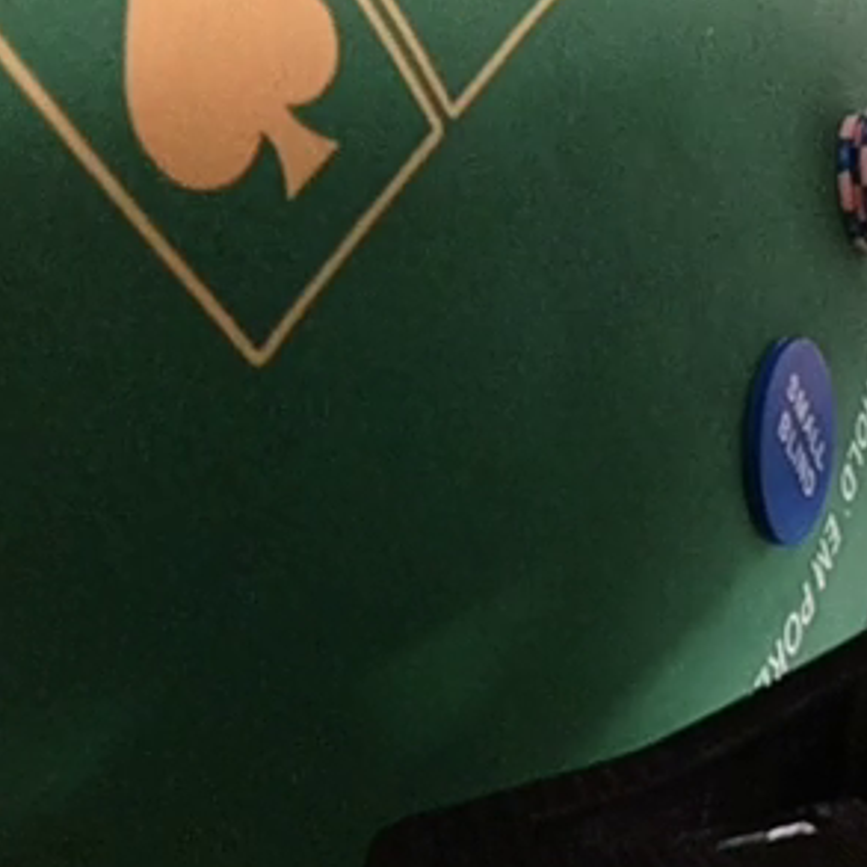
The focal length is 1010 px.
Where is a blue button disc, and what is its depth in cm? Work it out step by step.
Position in the image: (794, 400)
Edge pixels: (791, 338), (791, 542)
Apparent size = 542 − 338 = 204 px
True size ≈ 4.6 cm
Depth = focal length × true size / apparent size = 1010 × 4.6 / 204 = 22.8 cm
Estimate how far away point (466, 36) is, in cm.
12.2
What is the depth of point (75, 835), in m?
0.091
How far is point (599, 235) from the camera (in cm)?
15.4
